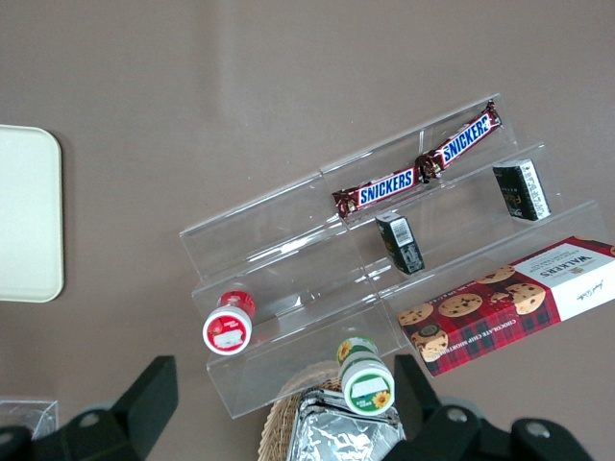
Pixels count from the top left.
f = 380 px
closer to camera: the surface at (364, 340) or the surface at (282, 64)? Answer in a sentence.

Of the surface at (282, 64) and the surface at (364, 340), the one nearer the lens is the surface at (364, 340).

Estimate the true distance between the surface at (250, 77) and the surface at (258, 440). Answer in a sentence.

The estimated distance from the surface at (258, 440) to the surface at (250, 77) is 22.1 in.

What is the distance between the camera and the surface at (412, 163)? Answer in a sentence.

Looking through the camera, the surface at (412, 163) is about 22.4 in away.

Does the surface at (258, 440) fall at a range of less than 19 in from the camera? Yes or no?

No.

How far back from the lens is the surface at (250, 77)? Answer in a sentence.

In this image, the depth of the surface at (250, 77) is roughly 21.7 in.

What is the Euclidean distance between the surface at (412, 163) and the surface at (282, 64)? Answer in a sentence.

Measured in 3D, the distance from the surface at (412, 163) to the surface at (282, 64) is 9.4 in.

